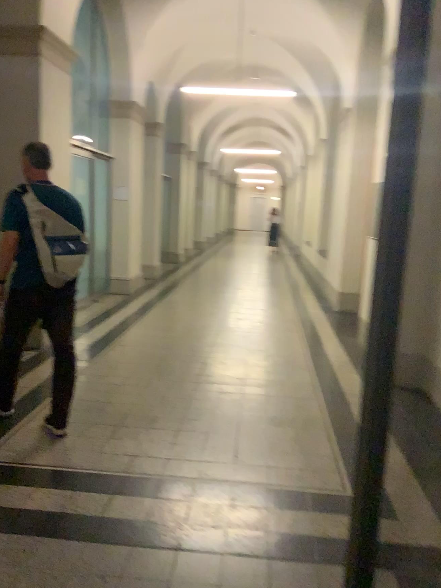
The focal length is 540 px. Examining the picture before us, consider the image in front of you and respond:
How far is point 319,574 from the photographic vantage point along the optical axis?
2.22 meters

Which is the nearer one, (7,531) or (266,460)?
(7,531)

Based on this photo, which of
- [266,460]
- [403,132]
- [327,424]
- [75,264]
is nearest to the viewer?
[403,132]

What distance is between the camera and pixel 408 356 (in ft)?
15.4

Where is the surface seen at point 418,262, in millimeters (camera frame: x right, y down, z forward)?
(1690, -272, 4606)

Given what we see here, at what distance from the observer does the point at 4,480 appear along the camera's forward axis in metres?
2.82

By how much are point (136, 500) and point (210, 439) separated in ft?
2.68

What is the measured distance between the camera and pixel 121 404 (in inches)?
156

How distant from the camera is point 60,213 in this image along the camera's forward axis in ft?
11.0

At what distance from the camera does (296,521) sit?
259cm

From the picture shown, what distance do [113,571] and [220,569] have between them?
431mm

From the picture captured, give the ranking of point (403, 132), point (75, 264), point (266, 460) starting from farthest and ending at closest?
point (75, 264) > point (266, 460) > point (403, 132)

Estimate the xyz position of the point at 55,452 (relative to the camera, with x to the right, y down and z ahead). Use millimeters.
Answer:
(-958, 920, 3139)

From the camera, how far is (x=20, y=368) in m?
4.55

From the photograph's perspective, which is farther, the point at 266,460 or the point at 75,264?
the point at 75,264

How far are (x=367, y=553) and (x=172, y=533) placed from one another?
39.1 inches

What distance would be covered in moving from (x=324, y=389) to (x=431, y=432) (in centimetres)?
95

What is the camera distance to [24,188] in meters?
3.29

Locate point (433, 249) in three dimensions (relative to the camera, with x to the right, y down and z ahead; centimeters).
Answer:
(176, -37, 446)

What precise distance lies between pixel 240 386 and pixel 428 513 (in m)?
2.03

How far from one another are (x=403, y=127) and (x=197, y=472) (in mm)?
2172

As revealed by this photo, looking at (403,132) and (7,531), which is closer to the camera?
(403,132)

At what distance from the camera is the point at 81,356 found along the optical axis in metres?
4.95
